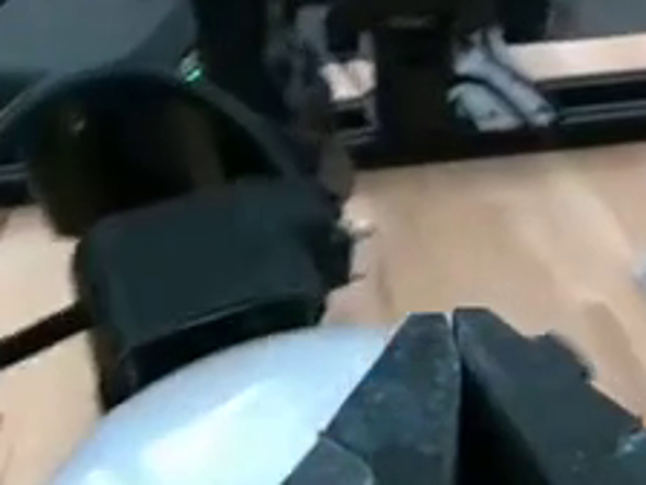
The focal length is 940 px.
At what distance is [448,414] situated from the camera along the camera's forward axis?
78 millimetres

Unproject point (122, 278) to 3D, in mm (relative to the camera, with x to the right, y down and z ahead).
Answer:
(-48, 9, 229)

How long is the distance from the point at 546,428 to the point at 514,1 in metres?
2.533

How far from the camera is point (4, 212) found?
0.588 metres

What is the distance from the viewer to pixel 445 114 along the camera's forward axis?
1.940 ft

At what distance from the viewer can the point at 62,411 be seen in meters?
0.420

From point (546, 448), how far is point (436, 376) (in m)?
0.016

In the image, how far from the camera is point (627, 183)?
0.563m

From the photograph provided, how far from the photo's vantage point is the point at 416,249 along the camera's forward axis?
1.686ft

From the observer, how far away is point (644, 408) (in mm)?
393

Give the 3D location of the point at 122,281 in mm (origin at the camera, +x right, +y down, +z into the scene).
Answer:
(-48, 9, 228)

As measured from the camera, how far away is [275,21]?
0.887 feet

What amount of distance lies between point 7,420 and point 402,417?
37.6 centimetres

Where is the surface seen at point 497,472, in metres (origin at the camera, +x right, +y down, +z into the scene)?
(0.015, 0.020, 0.080)

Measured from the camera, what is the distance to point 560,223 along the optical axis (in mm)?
527
